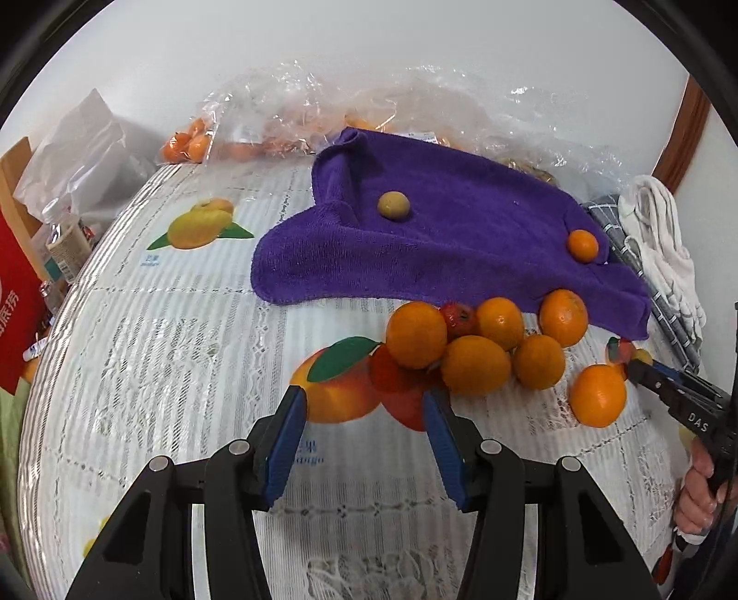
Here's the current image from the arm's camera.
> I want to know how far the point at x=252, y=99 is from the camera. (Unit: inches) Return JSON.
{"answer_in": 8.8}
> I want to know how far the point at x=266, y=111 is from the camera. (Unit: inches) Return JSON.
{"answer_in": 9.2}
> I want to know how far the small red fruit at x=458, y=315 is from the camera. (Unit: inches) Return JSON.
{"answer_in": 5.9}
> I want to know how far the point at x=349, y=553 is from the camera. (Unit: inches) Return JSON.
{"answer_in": 3.5}
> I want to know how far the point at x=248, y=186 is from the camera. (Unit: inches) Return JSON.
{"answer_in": 8.9}
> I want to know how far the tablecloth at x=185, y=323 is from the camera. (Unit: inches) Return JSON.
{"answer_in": 5.5}
